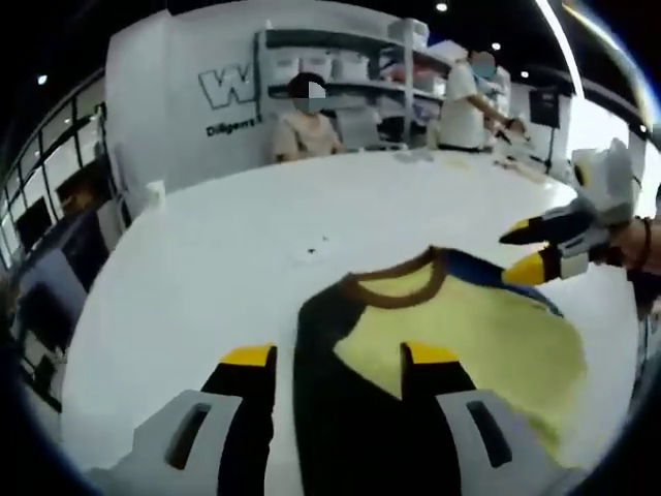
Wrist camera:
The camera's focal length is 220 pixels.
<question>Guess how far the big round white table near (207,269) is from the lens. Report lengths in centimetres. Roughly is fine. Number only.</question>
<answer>30</answer>
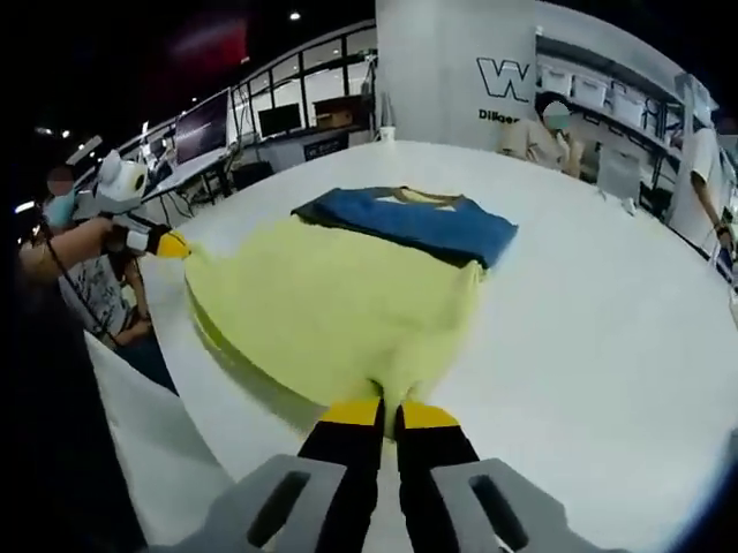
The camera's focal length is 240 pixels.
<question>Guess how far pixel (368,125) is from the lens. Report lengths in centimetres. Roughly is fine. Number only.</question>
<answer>224</answer>
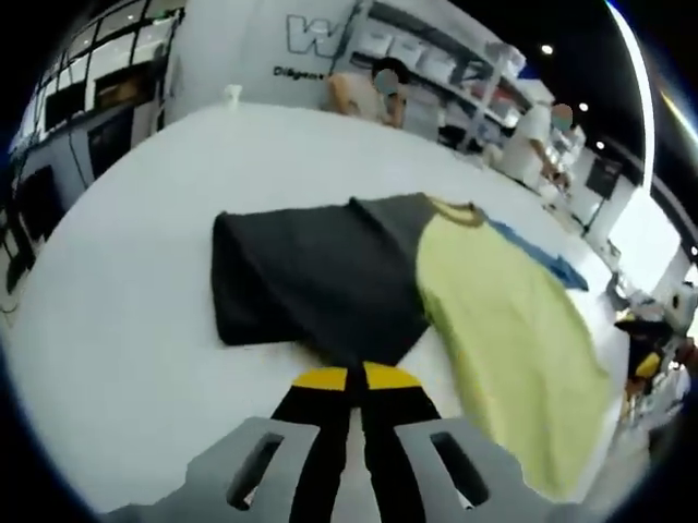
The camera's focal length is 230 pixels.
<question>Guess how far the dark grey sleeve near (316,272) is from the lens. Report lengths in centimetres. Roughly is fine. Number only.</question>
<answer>16</answer>
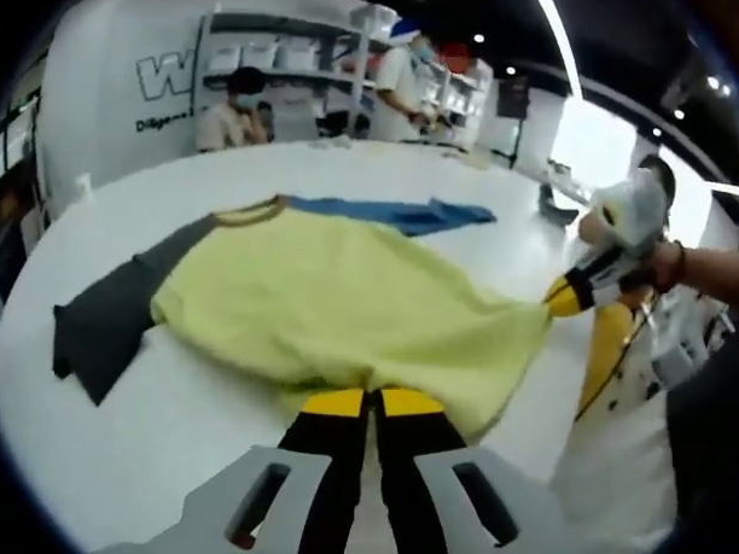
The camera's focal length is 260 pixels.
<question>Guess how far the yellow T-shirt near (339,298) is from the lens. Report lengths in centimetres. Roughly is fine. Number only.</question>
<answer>24</answer>
